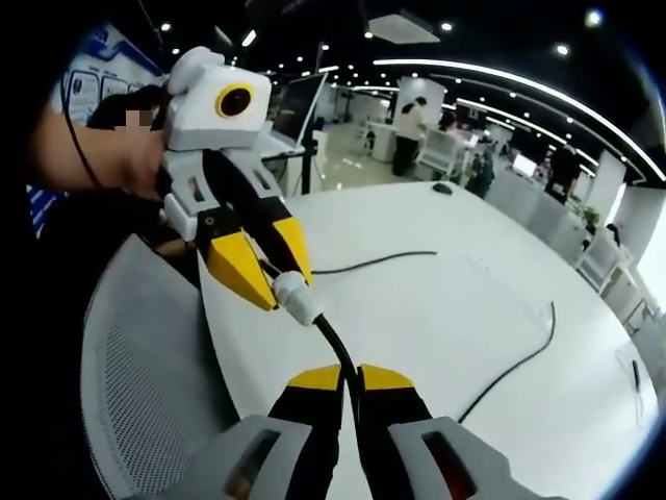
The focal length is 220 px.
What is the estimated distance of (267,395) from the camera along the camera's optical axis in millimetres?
224

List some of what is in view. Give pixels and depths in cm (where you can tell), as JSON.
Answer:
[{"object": "gland", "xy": [292, 295], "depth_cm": 11.6}, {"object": "cable", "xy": [333, 338]}]

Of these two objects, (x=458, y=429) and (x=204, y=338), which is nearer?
(x=458, y=429)

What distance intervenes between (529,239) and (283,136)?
1.057 meters

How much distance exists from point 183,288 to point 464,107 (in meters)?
4.003

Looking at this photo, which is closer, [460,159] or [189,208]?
[189,208]

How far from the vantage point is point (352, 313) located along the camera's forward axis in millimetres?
344

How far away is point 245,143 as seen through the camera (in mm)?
150

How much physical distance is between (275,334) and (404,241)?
375 millimetres

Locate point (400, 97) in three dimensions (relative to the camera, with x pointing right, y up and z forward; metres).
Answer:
(1.510, 4.233, 4.507)

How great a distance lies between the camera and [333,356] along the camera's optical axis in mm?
281

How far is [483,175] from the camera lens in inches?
77.44

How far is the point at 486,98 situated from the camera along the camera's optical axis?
356.6 cm

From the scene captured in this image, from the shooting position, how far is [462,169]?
2789mm

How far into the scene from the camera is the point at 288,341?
29.1cm

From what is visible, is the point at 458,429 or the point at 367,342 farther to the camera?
the point at 367,342

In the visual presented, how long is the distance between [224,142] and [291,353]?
26.2cm

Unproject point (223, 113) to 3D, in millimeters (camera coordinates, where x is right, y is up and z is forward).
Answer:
(-85, 103, 114)
